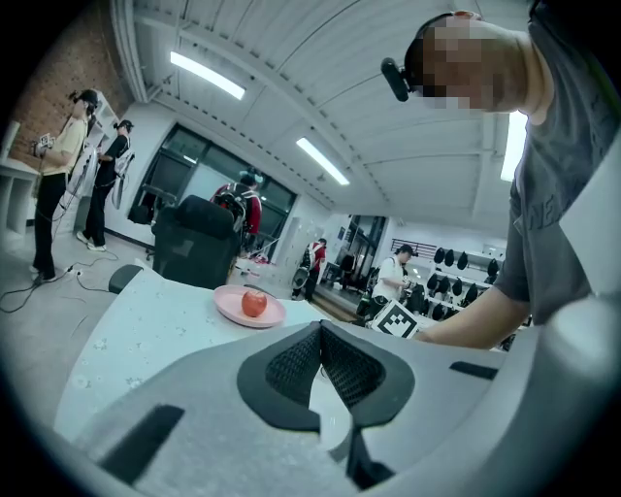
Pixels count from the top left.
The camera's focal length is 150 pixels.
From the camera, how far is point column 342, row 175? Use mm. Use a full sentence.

The depth of point column 342, row 175 is 2413 mm.

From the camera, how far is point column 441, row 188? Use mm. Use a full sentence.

The depth of point column 441, row 188 is 2078 mm.

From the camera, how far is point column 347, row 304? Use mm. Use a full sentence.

The depth of point column 347, row 304 is 3325 mm.

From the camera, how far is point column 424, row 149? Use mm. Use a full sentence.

The depth of point column 424, row 149 is 1540 mm.

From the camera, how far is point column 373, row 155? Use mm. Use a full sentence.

The depth of point column 373, row 155 is 2129 mm.

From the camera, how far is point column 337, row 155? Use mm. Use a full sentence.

The depth of point column 337, row 155 is 2461 mm.

